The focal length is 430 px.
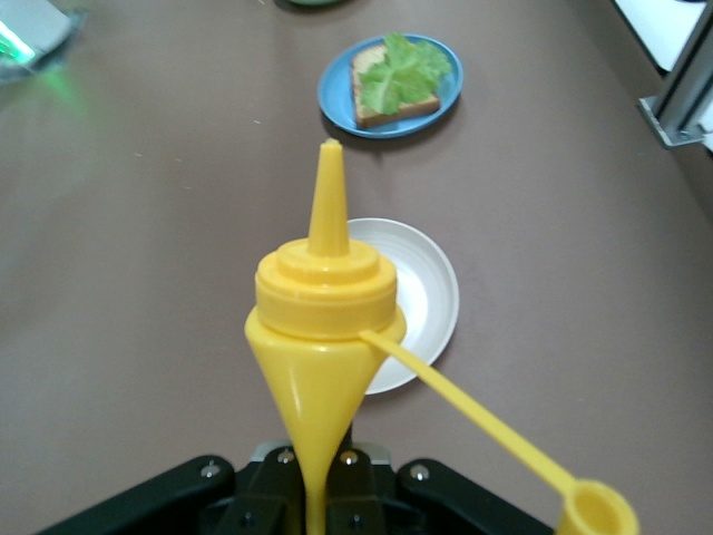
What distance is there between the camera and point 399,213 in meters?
0.521

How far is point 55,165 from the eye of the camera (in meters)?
0.680

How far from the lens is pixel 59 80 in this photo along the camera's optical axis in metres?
0.792

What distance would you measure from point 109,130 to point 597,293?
0.743 meters

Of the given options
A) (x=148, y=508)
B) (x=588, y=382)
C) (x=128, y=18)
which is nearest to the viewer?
(x=148, y=508)

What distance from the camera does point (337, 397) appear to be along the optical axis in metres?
0.113

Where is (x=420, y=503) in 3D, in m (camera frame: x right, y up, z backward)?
(0.015, -0.055, -0.101)

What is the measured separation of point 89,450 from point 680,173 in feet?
2.333

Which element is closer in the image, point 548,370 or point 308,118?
point 548,370

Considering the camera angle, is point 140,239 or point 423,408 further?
point 140,239

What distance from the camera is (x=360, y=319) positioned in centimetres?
11.0

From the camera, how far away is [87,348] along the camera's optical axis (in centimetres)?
51.1

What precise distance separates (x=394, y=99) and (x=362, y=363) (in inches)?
20.24

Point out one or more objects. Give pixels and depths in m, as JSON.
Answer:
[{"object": "blue plate", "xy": [335, 89], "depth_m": 0.619}, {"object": "bottle", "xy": [323, 333], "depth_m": 0.109}]

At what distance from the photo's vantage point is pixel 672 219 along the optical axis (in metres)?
0.454

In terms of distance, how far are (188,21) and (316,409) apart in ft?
3.004

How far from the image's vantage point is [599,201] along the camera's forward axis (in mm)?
480

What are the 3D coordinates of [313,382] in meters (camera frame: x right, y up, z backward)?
(-0.012, -0.029, -0.111)
